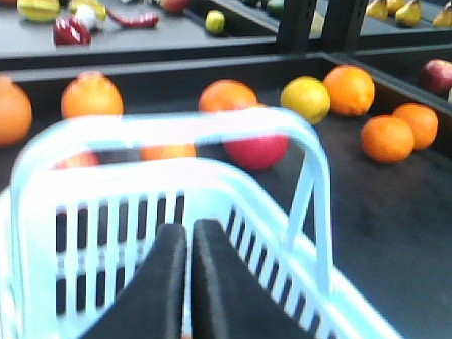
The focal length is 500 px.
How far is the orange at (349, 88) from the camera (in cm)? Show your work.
Actual size ≈ 9.4 cm
Edge pixels: (349, 65), (349, 115)
Apparent size = 115 - 65 = 50 px
Distance = focal length × actual size / apparent size = 500 × 9.4 / 50 = 94.0 cm
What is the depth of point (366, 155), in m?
0.801
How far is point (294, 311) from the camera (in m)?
0.344
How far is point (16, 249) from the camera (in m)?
0.247
